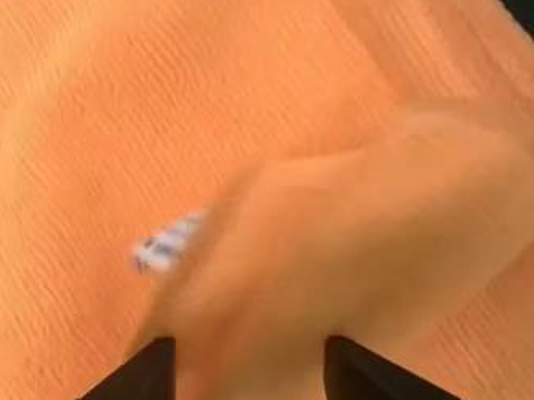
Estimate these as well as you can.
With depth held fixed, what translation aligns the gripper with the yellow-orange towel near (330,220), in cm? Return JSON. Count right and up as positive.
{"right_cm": 2, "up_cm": 3}
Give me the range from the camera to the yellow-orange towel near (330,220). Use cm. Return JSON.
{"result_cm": 12}
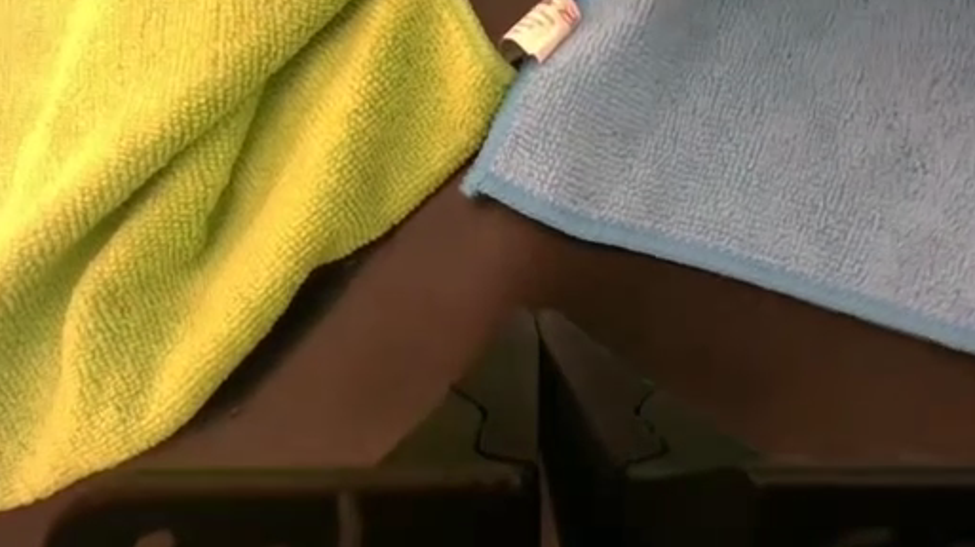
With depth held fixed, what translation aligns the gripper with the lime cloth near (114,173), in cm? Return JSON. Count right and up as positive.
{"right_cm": -10, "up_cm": 2}
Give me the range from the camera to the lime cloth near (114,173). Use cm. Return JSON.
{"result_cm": 15}
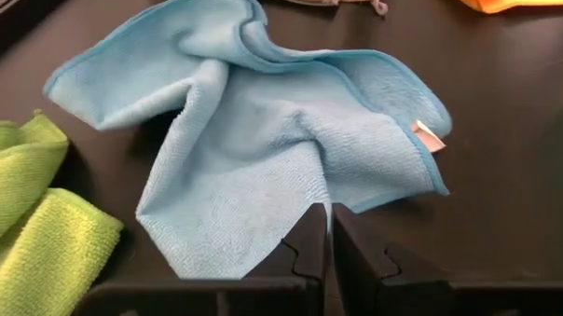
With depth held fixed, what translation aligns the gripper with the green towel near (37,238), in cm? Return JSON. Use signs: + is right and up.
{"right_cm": -14, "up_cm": -3}
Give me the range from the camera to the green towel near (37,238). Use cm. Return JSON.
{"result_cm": 15}
